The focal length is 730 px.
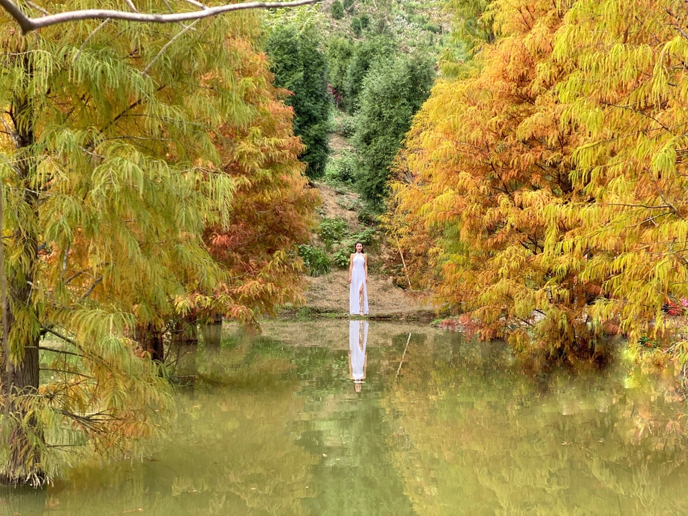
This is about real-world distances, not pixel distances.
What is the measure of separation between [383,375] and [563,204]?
329 cm

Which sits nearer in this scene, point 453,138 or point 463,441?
point 463,441

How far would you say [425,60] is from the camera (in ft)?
79.9

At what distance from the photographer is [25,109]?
4.89 m

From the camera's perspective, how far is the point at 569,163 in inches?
408

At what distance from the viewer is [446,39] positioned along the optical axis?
107 ft

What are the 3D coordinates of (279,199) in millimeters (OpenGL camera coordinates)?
(-915, 830, -10289)

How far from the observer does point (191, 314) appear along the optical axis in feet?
31.9

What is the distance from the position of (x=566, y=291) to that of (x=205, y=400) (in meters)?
5.02

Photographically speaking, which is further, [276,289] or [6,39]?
[276,289]

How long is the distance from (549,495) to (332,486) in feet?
5.02

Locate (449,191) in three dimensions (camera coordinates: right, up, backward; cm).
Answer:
(155, 98, -1066)

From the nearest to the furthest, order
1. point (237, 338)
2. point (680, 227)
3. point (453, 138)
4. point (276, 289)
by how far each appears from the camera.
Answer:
point (680, 227), point (276, 289), point (453, 138), point (237, 338)

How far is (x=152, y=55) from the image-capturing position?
17.5ft

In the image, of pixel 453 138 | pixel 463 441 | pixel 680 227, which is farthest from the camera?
pixel 453 138

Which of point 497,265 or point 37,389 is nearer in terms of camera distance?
point 37,389

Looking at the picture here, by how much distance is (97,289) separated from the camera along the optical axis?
5.51 metres

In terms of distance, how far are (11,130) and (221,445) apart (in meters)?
3.11

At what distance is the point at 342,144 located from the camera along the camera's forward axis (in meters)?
33.2

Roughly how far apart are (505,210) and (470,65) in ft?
26.4

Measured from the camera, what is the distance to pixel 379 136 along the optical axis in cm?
2386

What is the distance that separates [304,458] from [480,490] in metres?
1.50

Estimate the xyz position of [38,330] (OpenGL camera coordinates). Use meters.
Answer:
(-2.04, -0.48, -4.87)
